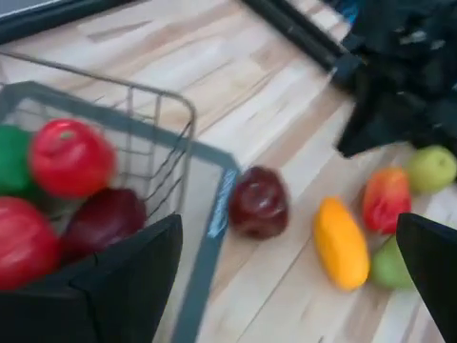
To sit at the horizontal centre of the frame, the green pear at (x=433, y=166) should move left.
Decreasing the gripper's distance from the basket at (x=18, y=90) requires a lateral move to the left.
Toward the green pear, the basket at (x=18, y=90) must move in the image in this vertical direction: down.
